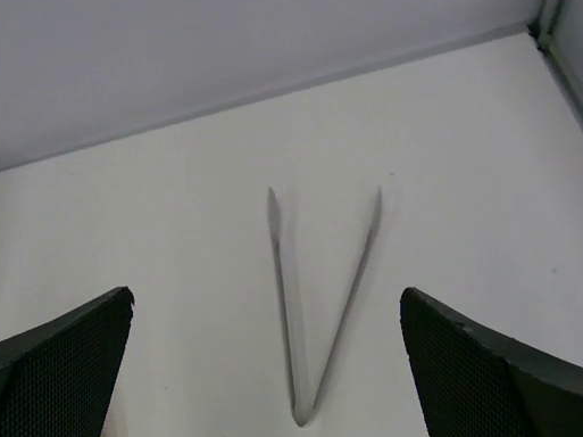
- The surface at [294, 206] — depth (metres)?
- 0.565 m, roughly.
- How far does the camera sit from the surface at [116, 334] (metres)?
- Estimated at 0.131 m.
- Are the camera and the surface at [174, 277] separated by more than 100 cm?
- No.
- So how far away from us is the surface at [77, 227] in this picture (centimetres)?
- Estimated at 62.8 cm.
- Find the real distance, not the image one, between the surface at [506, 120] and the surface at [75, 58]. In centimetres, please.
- My estimate is 55.1 cm.
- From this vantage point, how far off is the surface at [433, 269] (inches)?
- The depth is 19.3 in.
